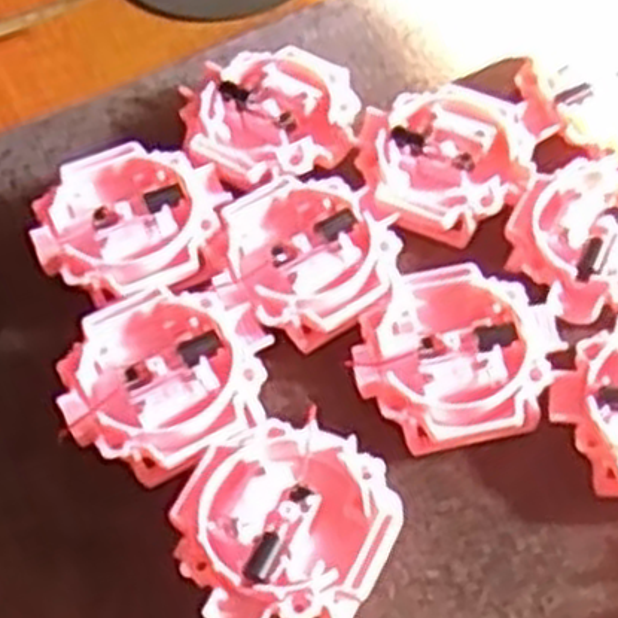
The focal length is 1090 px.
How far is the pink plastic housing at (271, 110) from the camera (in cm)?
34.6
